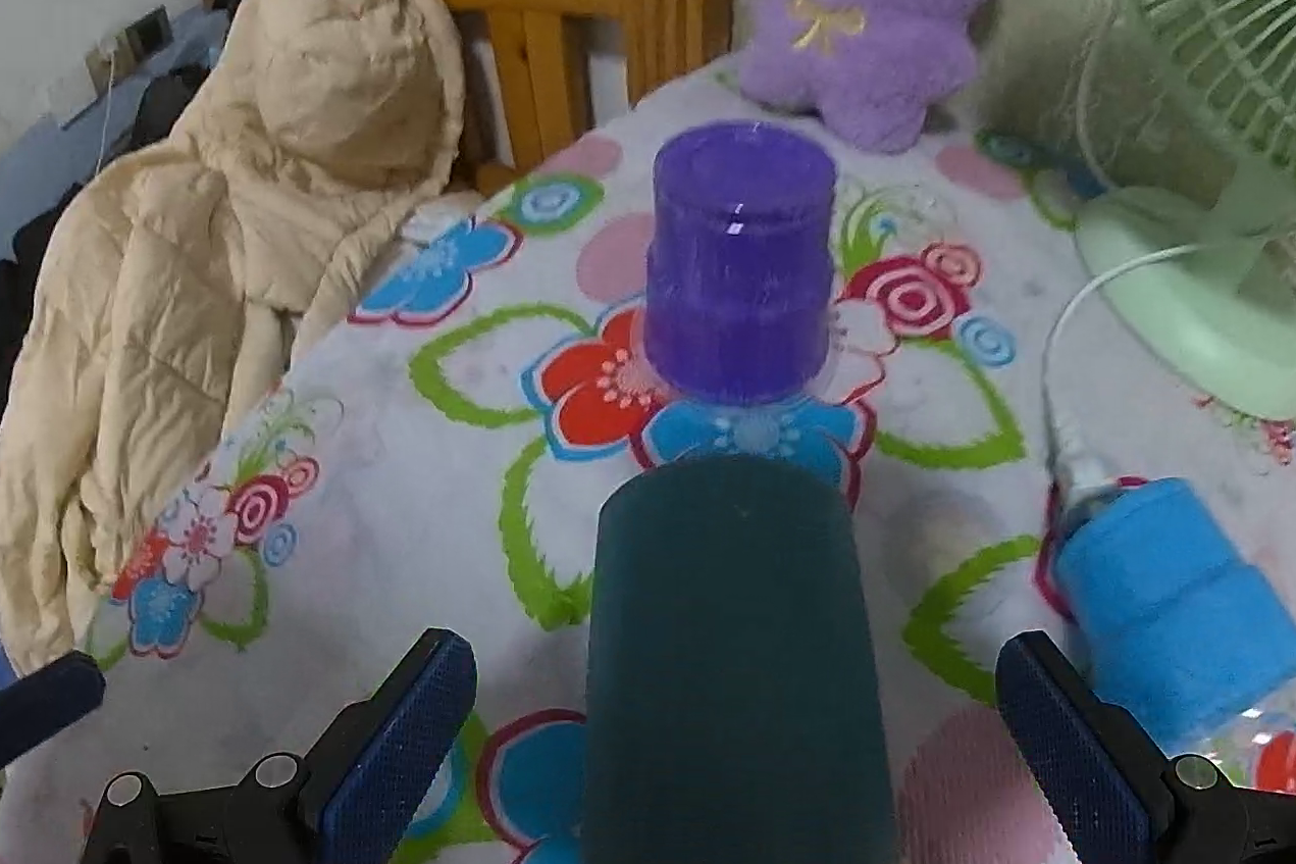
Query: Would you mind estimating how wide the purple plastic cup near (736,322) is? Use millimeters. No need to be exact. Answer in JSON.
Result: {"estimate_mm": 56}
